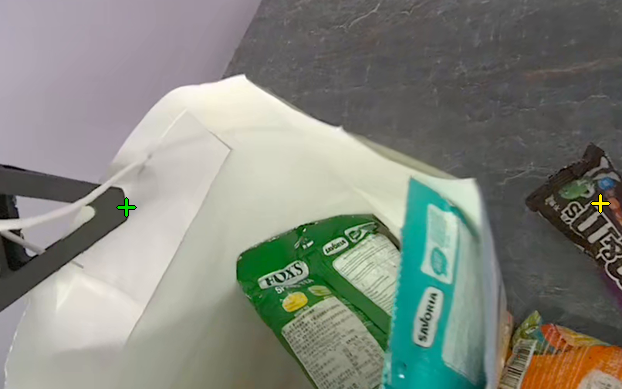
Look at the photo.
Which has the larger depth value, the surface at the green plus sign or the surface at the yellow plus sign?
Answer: The surface at the yellow plus sign.
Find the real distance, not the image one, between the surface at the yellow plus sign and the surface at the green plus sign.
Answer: 31.4 cm.
